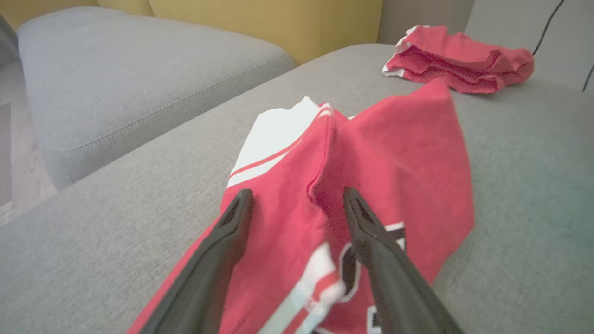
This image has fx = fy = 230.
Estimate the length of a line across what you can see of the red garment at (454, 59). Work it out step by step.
Physical size ~ 18.4 cm
Endpoints: (396, 46), (529, 76)
Size in the image = sqrt((529 - 396)**2 + (76 - 46)**2) = 136 px
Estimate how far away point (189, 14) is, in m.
0.888
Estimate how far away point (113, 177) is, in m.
0.219
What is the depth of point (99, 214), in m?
0.183
